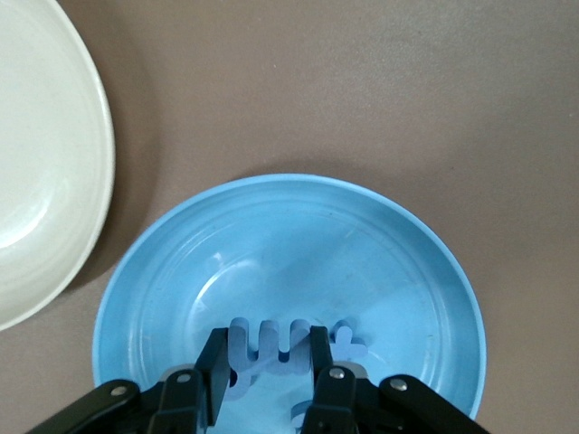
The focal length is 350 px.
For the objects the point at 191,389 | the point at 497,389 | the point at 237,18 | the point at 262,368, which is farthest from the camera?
the point at 497,389

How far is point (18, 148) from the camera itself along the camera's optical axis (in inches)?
7.21

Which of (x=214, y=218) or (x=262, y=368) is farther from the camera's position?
(x=214, y=218)

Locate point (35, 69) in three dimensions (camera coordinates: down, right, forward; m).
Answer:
(-0.075, -0.129, 0.175)

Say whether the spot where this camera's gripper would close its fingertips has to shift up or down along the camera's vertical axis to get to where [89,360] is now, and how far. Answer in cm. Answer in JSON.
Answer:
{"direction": "down", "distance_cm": 2.4}

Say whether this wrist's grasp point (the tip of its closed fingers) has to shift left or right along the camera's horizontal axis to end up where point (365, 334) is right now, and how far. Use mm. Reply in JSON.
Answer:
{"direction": "right", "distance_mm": 53}

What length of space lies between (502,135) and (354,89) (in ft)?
0.269

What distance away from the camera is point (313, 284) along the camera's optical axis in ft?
0.633

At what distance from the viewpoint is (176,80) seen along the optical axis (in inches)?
7.08

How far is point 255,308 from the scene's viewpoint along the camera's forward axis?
19.6cm

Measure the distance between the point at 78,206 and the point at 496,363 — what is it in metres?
0.251

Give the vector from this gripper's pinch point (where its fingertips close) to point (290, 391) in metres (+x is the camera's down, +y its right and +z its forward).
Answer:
(0.041, 0.010, 0.040)

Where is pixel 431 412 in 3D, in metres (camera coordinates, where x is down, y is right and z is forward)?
(0.053, 0.038, 0.094)

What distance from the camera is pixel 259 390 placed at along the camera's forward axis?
0.670 feet

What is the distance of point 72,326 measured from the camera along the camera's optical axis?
202 mm

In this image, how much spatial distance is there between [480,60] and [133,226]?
0.203 m

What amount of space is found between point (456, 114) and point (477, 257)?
79 mm

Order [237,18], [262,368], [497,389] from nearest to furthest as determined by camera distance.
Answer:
[262,368], [237,18], [497,389]

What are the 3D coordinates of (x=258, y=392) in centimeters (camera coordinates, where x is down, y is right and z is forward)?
(10.2, -2.0, 20.4)

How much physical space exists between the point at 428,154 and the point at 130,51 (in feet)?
0.535

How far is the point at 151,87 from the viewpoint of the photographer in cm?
18.0

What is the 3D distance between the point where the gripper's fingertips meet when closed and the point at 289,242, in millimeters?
54

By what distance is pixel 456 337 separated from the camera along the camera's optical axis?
0.602 ft

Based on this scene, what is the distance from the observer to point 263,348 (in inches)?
5.54

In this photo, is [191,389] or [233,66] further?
[233,66]

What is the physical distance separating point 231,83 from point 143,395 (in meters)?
0.145

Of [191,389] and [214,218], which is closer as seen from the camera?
[191,389]
